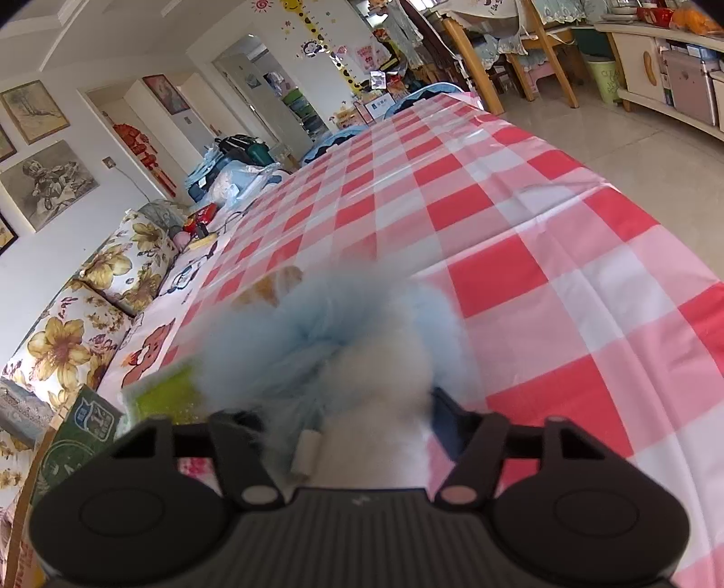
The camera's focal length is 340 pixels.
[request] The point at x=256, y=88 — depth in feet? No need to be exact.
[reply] 11
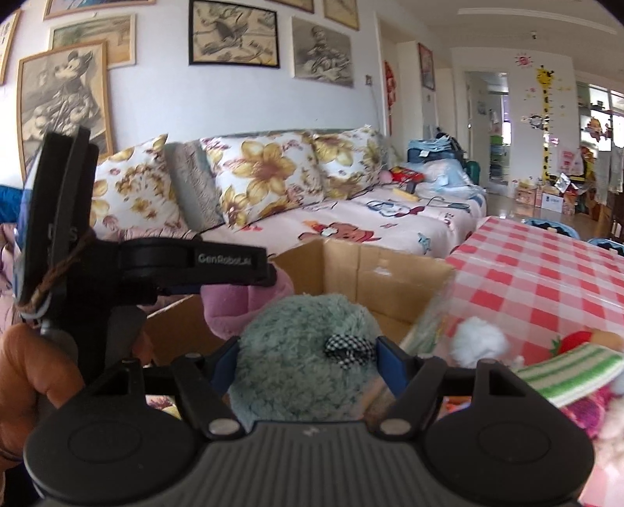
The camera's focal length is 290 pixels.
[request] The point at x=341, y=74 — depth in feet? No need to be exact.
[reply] 5
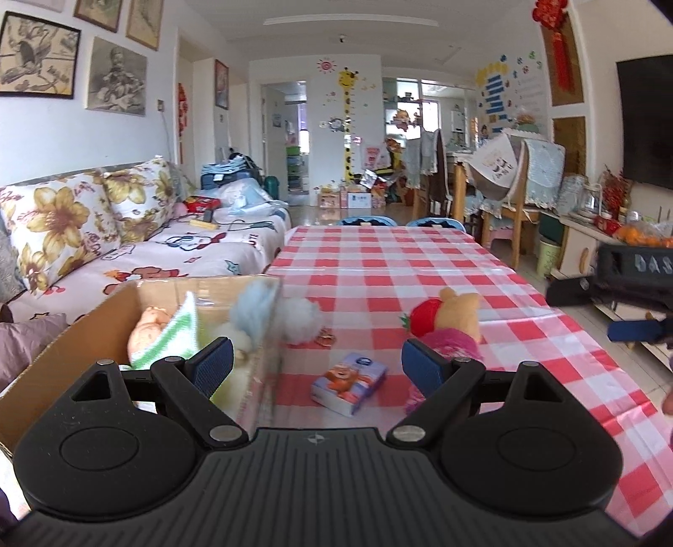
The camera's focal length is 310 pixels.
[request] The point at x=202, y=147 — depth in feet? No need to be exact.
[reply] 8
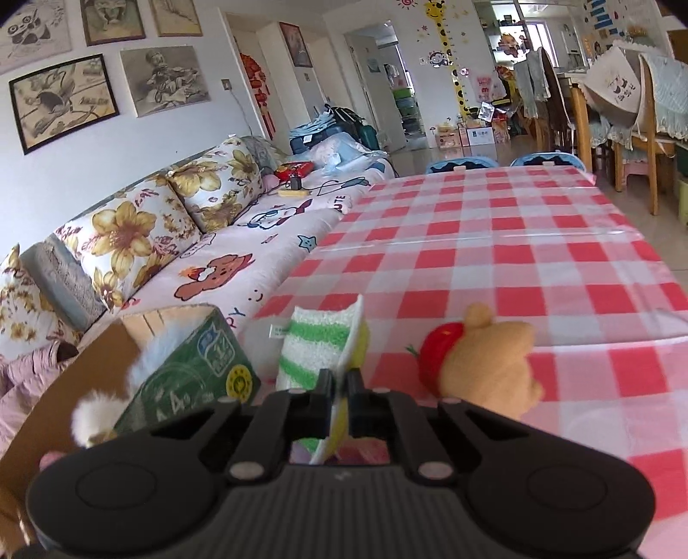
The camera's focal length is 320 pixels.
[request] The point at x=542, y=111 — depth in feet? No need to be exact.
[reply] 5
